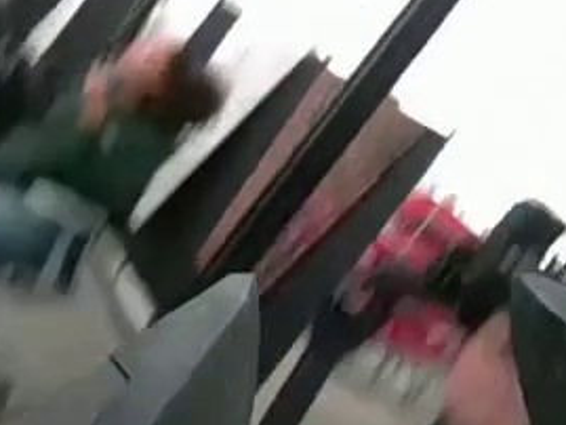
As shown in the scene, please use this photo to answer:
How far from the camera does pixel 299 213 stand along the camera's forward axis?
695 millimetres

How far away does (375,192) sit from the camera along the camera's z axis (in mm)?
3002

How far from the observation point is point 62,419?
0.064 meters

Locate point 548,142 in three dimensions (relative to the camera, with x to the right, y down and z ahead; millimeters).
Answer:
(1473, -393, 3682)

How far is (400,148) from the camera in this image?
2962mm

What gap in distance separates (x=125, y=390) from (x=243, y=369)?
2.3cm

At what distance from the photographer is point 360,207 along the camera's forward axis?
3.020 metres

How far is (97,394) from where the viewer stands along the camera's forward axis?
0.221 ft

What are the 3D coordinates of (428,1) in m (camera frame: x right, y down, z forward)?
(0.141, -0.206, 0.647)

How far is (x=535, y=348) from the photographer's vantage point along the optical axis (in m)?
0.095

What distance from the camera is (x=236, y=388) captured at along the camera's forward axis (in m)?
0.087

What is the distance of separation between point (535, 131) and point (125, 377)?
3902 mm

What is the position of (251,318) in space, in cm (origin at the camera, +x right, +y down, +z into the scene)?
(-0.4, 1.4, 9.3)

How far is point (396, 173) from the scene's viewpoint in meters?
2.973
